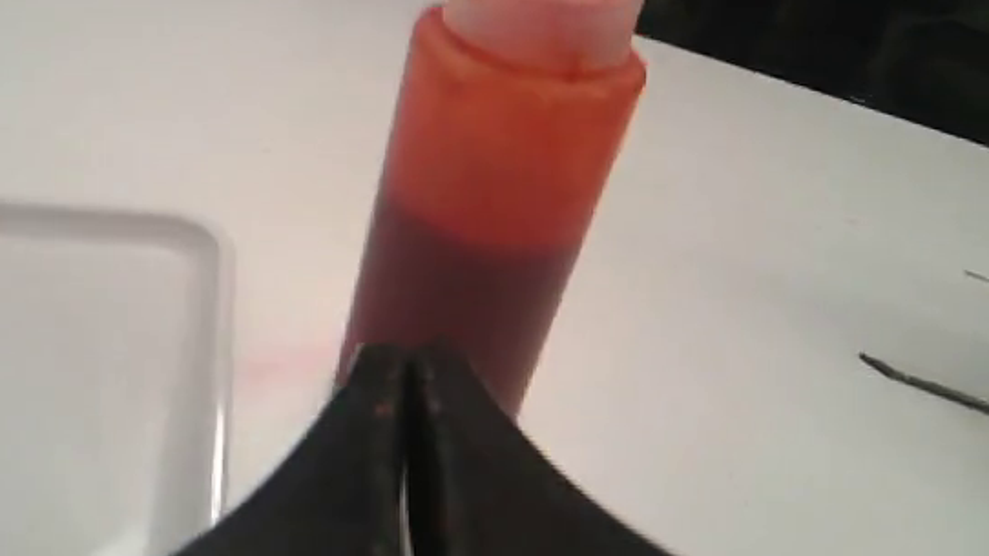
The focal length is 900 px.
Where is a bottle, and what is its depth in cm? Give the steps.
Location: (524, 72)
Opposite edges: (402, 88), (623, 138)
Size in the image = sqrt((623 - 402)**2 + (138 - 88)**2) = 227 px
Actual size ~ 6.4 cm
Distance from the camera = focal length * actual size / size in the image = 900 * 6.4 / 227 = 25.4 cm
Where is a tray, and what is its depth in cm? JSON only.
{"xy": [26, 360], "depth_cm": 31.0}
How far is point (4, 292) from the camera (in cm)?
33.6
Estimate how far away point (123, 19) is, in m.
0.57
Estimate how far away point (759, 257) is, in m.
0.47
